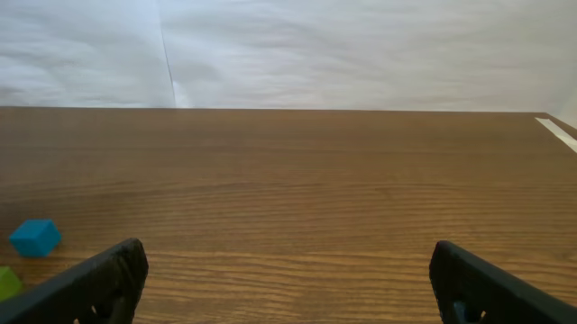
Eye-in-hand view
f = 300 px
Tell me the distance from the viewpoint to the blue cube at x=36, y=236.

29.4 cm

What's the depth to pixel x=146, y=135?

53.2 cm

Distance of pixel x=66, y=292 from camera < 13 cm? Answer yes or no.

yes

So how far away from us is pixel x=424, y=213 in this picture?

36.9 cm

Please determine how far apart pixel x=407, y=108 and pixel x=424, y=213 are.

33.8 cm

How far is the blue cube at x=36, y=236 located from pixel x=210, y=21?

43.1 cm

